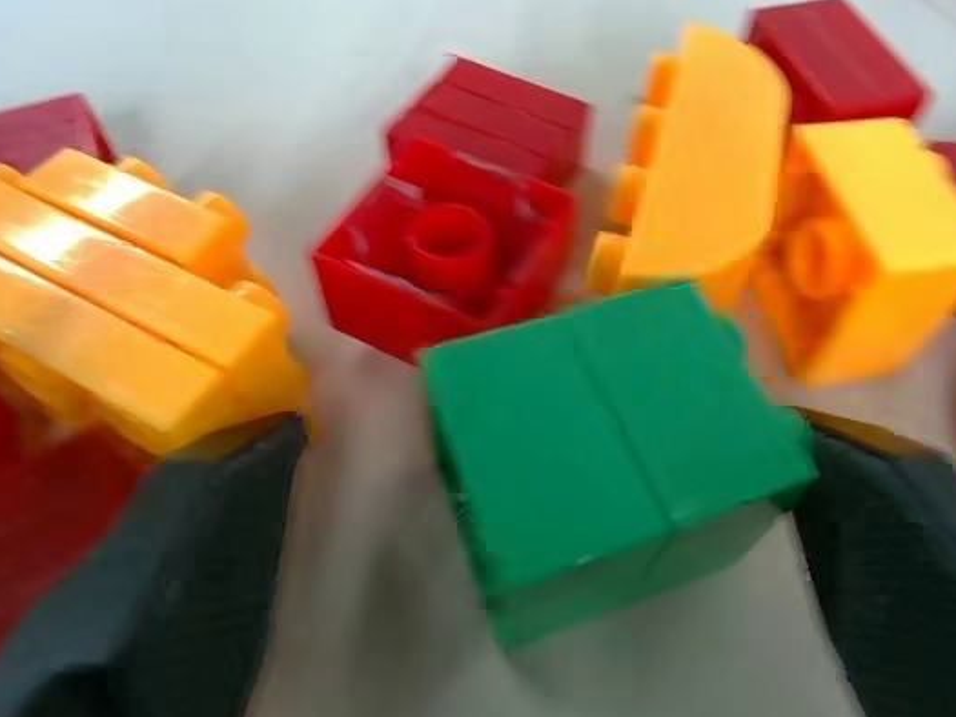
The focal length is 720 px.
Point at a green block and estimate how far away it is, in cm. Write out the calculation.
Location: (610, 457)
Edges: (457, 502), (768, 398)
Size in pixels = √((768 − 457)² + (502 − 398)²) = 328 px
Actual size ≈ 3.9 cm
Depth = focal length × actual size ÷ size in pixels = 720 × 3.9 ÷ 328 = 8.6 cm
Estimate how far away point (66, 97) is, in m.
0.128
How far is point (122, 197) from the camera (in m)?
0.101
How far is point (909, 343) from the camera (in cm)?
11.3
